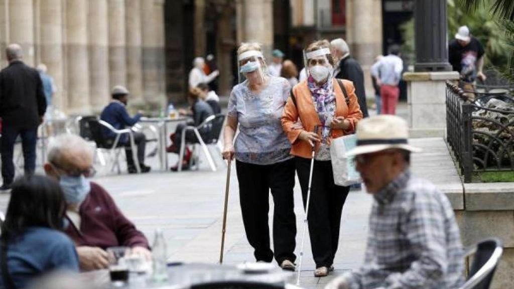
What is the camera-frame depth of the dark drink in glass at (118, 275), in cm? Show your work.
Edge pixels: (109, 273), (129, 273)
Actual size across the line of sight ≈ 8.5 cm
Apparent size = 129 - 109 = 20 px
Focal length ≈ 1450 px
Depth = focal length · actual size / apparent size = 1450 · 8.5 / 20 = 616.2 cm
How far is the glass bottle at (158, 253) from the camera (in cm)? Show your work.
Edge pixels: (159, 229), (159, 283)
Actual size across the line of sight ≈ 22.1 cm
Apparent size = 283 - 229 = 54 px
Depth = focal length · actual size / apparent size = 1450 · 22.1 / 54 = 593.4 cm
